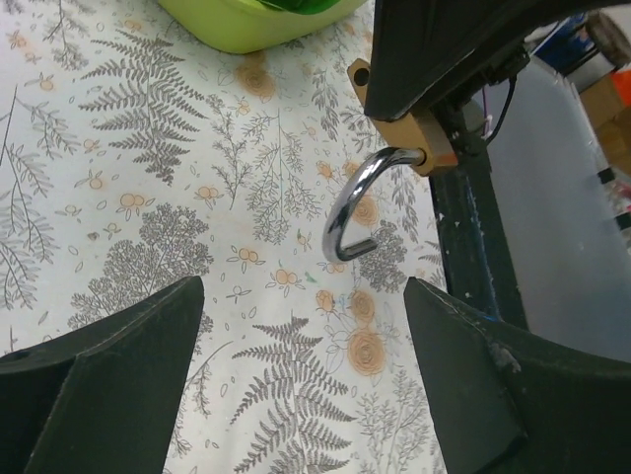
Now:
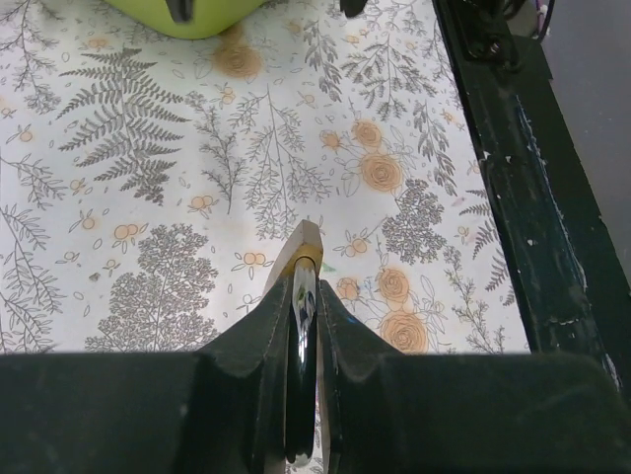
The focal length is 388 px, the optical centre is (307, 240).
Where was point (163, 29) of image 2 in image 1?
[197, 33]
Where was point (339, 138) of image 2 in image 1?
[332, 171]
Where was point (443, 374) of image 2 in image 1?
on the gripper
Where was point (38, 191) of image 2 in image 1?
[50, 139]
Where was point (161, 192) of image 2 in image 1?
[171, 173]
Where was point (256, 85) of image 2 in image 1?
[269, 106]
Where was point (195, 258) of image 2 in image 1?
[194, 241]
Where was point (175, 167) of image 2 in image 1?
[187, 155]
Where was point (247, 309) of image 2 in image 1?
[236, 300]
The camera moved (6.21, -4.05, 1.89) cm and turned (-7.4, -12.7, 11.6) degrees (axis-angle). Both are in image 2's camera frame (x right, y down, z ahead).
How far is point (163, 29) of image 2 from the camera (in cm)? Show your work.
Match in image 1: (197, 33)
Lens distortion: small
Corrected for the turn = (197, 33) rotated by (7.4, 12.7, -11.6) degrees = (236, -4)
Disparity in x = 236 - 163 = 73 px
Pixels from centre = 236 - 307 = -71 px
Depth = (focal length * move right - pixels from centre * move ahead) / disparity = (388 * 6.21 - (-71) * 1.89) / 73 = (2409.48 - (-134.19)) / 73 = 2543.67 / 73 = 34.8 cm
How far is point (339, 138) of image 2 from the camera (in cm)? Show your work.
Match in image 1: (332, 171)
Lens distortion: small
Corrected for the turn = (332, 171) rotated by (7.4, 12.7, -11.6) degrees = (402, 101)
Disparity in x = 402 - 339 = 63 px
Pixels from centre = 402 - 307 = 95 px
Depth = (focal length * move right - pixels from centre * move ahead) / disparity = (388 * 6.21 - 95 * 1.89) / 63 = (2409.48 - 179.55) / 63 = 2229.93 / 63 = 35.4 cm
